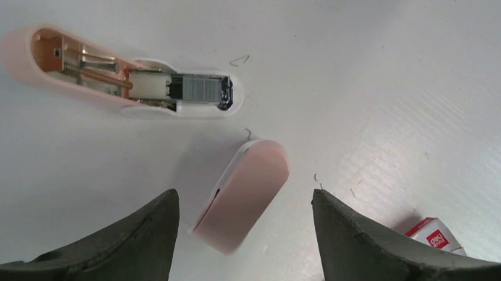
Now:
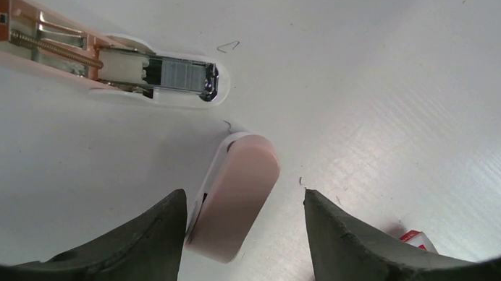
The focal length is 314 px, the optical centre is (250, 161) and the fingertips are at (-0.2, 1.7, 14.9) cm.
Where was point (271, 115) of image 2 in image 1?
[283, 118]
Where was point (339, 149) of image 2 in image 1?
[349, 145]
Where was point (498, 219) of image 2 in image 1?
out of view
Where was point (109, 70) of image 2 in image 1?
[138, 89]
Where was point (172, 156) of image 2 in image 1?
[193, 162]
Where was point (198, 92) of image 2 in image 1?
[216, 103]
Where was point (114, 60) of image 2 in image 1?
[141, 80]
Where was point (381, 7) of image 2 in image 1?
[375, 11]
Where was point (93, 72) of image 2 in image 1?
[124, 92]
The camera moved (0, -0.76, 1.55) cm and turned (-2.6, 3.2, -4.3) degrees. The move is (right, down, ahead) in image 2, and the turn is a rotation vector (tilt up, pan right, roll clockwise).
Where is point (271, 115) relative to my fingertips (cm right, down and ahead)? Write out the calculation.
Same point in image 1: (283, 118)
Lens distortion: small
Corrected for the turn = (283, 118) rotated by (2.6, -3.2, 4.3) degrees = (269, 106)
Parallax in y = 106 - 115 = -9 px, too small to triangulate
Estimated depth ≈ 17.5 cm
Right of the camera = (x - centre x) * depth / focal length = (271 - 250) * 17.5 / 314 = 1.2 cm
Down from the camera = (y - centre y) * depth / focal length = (115 - 161) * 17.5 / 314 = -2.6 cm
Offset = (right, down, depth) - fingertips = (1.2, -2.6, 17.5) - (-0.2, 1.7, 14.9) = (1.4, -4.3, 2.6) cm
Would closing now pinch that exact spot? no
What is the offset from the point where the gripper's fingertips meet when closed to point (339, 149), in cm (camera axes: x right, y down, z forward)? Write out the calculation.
Same point in image 1: (349, 145)
Lens distortion: small
Corrected for the turn = (349, 145) rotated by (2.6, -3.2, 4.3) degrees = (332, 138)
Parallax in y = 138 - 149 = -11 px
Pixels from centre = 138 - 161 = -23 px
Depth = (focal length * move down - pixels from centre * move ahead) / parallax = (314 * (-0.76) - (-23) * 1.55) / (-11) = (-238.64 - (-35.65)) / (-11) = -202.99 / (-11) = 18.5 cm
Right of the camera = (x - centre x) * depth / focal length = (339 - 250) * 18.5 / 314 = 5.2 cm
Down from the camera = (y - centre y) * depth / focal length = (149 - 161) * 18.5 / 314 = -0.7 cm
Offset = (right, down, depth) - fingertips = (5.2, -0.7, 18.5) - (-0.2, 1.7, 14.9) = (5.4, -2.4, 3.6) cm
Would closing now pinch that exact spot? no
